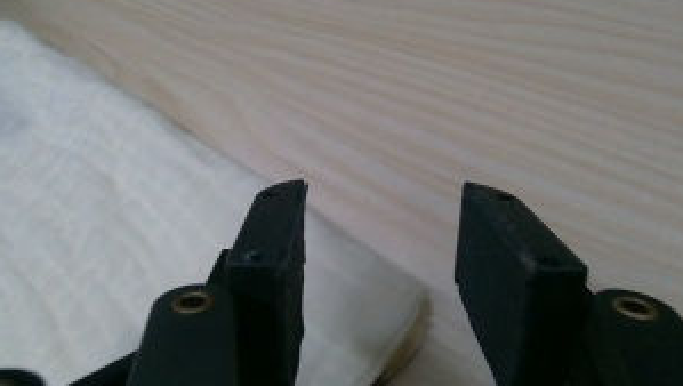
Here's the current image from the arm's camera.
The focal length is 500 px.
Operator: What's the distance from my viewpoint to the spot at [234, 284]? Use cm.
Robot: 7.1 centimetres
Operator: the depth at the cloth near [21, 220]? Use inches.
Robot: 6.8 inches
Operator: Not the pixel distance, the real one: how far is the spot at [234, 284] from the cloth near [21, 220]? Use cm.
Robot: 14.1 centimetres
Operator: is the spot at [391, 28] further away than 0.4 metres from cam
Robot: no
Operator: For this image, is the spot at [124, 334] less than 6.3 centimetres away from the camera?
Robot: no
